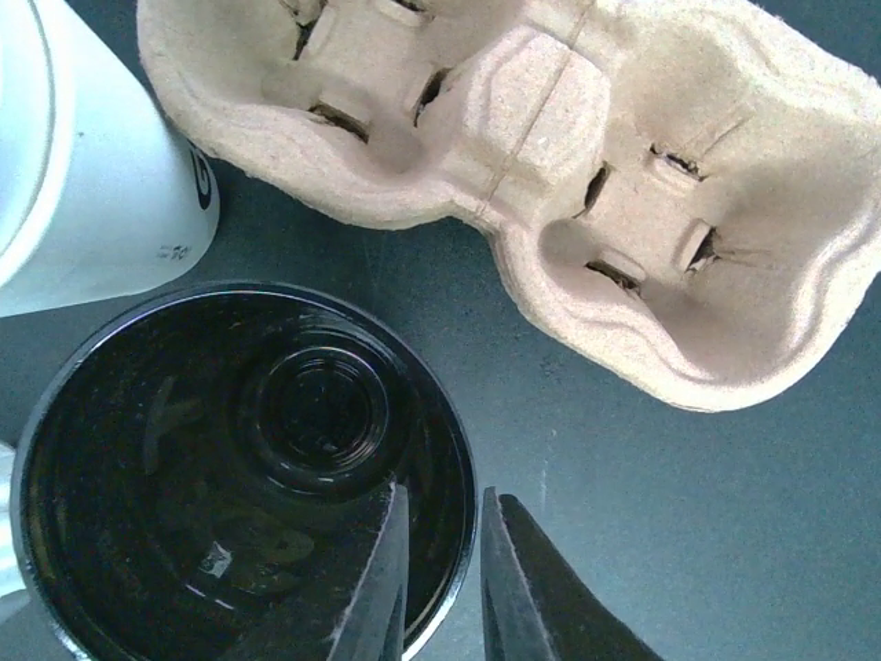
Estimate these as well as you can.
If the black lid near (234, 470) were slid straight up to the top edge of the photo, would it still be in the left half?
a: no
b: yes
b
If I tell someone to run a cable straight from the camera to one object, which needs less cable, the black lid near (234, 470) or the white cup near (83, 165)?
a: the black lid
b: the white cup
b
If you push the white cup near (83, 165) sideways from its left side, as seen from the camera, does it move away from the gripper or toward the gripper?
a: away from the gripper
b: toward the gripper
b
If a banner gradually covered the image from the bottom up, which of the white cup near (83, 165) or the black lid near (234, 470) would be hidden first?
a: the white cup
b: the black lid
b
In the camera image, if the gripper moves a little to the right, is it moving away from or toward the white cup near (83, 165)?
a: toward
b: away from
b
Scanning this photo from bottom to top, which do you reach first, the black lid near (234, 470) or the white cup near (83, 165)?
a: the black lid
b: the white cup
a
